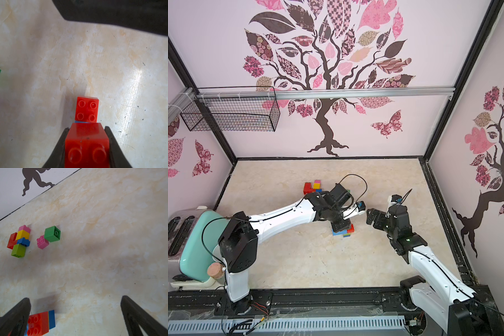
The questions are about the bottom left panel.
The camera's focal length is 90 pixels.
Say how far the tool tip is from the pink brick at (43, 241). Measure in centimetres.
24 centimetres
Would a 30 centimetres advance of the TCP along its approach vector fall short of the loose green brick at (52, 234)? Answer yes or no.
No
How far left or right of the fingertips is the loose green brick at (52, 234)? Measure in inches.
Left 3 inches
